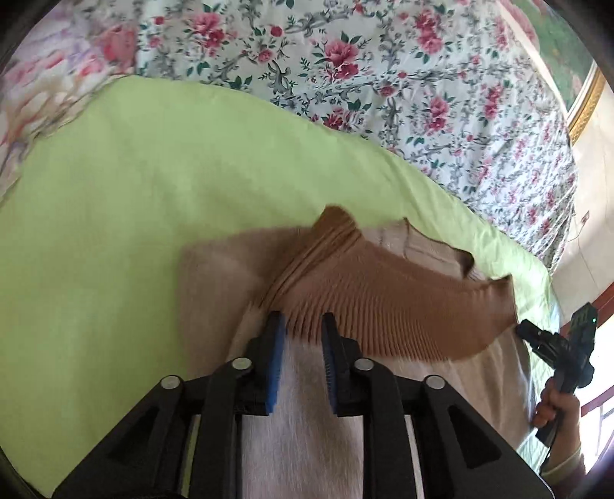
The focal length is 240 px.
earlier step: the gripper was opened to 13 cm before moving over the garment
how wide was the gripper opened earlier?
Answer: it was opened to 13 cm.
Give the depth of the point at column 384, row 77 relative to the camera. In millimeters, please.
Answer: 195
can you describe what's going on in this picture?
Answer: a black gripper is over a beige and brown knit garment lying on a green sheet, with floral fabric behind it and a hand holding another gripper on the right.
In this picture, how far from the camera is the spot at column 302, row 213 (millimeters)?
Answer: 194
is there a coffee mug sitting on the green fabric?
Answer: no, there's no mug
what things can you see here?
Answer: a green sheet, a beige and brown knit garment, floral fabric, black gripper fingers, and a hand holding another black gripper at the right.
